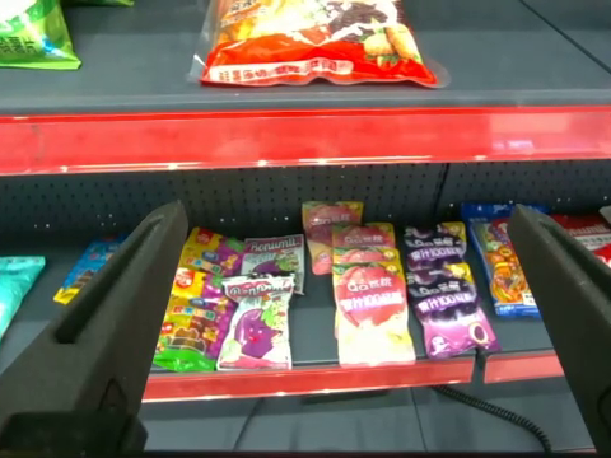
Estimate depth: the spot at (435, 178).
Approx. 74.9 cm.
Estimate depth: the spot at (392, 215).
Approx. 80.0 cm.
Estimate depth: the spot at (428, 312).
Approx. 65.0 cm.
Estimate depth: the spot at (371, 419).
Approx. 92.9 cm.
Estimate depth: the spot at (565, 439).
Approx. 90.9 cm.
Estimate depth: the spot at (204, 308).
Approx. 65.9 cm.
